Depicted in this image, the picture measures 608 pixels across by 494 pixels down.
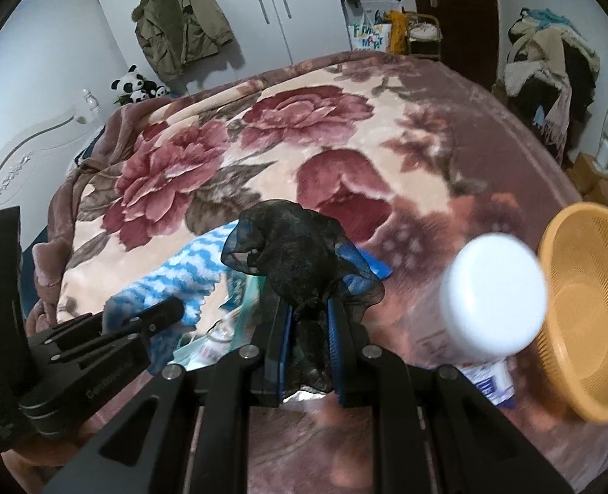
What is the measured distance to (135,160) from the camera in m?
0.744

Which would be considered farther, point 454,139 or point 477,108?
point 477,108

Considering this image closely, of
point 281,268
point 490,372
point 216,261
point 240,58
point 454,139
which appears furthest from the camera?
point 240,58

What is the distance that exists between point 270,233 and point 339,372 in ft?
0.267

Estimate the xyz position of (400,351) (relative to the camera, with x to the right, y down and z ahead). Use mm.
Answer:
(110, 121, 257)

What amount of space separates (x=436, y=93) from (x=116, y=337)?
2.765ft

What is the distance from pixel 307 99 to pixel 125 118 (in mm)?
759

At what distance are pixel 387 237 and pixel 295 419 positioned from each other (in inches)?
10.48

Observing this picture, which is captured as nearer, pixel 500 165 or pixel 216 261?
pixel 216 261

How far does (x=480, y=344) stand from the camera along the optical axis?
136mm

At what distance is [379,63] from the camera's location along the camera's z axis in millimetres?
815

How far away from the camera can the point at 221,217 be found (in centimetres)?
48.7

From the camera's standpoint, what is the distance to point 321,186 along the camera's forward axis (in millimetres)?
446

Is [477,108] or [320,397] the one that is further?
[477,108]

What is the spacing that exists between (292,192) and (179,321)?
1.095 feet

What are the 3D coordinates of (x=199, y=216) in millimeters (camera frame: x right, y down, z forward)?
(-230, -68, 519)

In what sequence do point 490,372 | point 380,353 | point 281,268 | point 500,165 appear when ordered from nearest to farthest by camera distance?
point 380,353 < point 281,268 < point 490,372 < point 500,165

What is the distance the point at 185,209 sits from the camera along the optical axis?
55.6 centimetres

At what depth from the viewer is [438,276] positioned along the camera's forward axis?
294 mm

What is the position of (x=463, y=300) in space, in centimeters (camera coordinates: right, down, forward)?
(11.3, 3.8, 14.9)

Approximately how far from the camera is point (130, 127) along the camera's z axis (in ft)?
2.526

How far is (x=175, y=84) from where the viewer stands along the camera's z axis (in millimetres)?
1369

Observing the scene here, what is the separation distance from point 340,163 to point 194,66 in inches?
61.94
